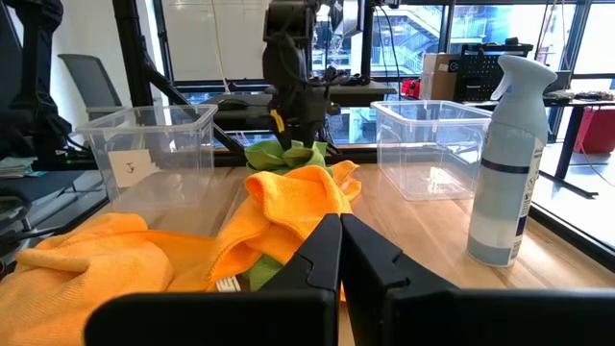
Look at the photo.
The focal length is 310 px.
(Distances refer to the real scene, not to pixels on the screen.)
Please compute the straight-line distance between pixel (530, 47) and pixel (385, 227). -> Looks like 2.45 m.
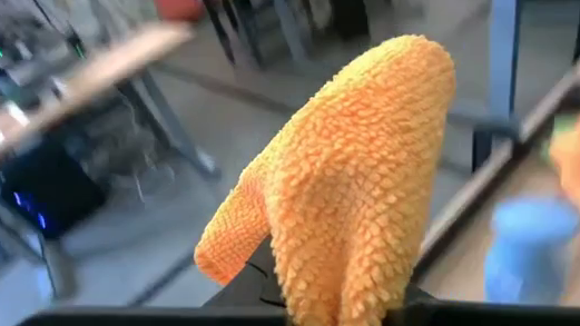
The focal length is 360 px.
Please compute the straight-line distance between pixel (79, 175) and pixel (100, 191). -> Looks like 0.20 m.
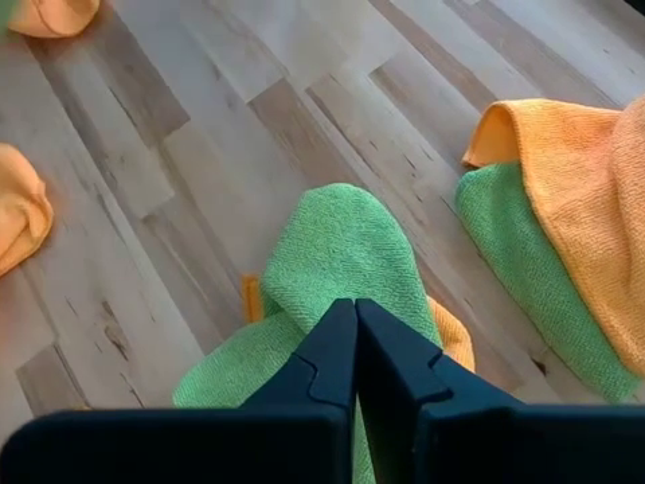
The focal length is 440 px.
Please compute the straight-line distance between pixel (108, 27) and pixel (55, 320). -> Looks like 0.27 m.
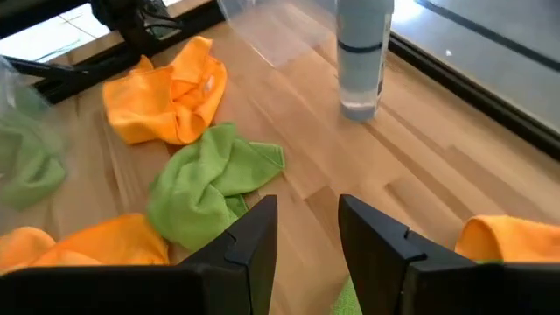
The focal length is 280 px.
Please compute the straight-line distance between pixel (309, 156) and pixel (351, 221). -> Looks like 0.31 m.
